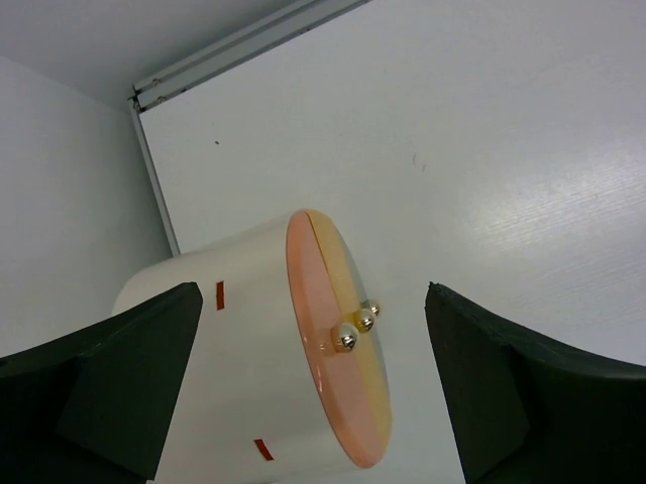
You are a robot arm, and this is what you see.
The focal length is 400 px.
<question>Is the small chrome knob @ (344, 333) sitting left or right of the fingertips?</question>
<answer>right</answer>
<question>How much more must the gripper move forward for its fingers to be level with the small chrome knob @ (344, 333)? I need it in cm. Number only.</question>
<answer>5.3</answer>
